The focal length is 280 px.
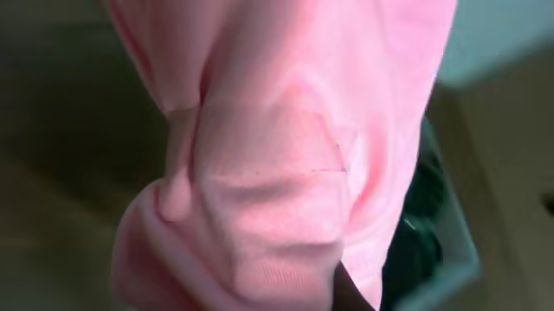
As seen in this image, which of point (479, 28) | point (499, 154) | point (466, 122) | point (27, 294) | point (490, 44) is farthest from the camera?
point (466, 122)

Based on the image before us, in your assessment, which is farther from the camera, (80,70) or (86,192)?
(80,70)

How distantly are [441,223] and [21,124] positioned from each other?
557 millimetres

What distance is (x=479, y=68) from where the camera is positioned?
3.071 ft

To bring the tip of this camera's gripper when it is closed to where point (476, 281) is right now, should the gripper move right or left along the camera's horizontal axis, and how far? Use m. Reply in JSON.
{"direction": "right", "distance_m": 0.494}

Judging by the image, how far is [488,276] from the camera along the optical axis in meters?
0.736

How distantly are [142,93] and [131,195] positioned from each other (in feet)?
0.451

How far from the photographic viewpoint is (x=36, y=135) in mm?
292

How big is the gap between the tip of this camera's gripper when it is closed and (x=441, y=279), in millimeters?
411

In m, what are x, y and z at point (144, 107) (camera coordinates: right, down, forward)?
(-0.177, -0.064, 0.368)

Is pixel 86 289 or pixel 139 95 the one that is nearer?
pixel 86 289

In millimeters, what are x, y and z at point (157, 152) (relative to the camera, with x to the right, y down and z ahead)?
(-155, -4, 358)

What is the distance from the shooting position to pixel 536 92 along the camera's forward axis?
0.824 metres

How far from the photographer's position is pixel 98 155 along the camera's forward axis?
1.045 ft

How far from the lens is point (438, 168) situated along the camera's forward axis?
17.29 inches

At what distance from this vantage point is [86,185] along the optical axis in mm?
303

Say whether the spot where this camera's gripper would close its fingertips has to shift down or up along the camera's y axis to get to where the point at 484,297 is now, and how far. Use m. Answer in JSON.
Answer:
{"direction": "down", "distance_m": 0.321}

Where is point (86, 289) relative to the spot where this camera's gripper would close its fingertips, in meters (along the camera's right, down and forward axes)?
(-0.190, 0.099, 0.179)

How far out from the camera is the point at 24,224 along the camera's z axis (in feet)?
0.870

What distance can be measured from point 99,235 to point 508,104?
1.107m

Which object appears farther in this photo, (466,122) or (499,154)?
(466,122)

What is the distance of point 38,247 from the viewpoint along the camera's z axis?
0.869ft

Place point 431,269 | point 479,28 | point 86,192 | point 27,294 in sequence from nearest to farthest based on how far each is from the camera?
point 27,294, point 86,192, point 431,269, point 479,28

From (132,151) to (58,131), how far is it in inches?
2.96

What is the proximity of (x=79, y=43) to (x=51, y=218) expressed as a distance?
0.214 metres

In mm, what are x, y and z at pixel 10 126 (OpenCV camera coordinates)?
(-273, -30, 283)

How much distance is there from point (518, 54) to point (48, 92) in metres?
1.161
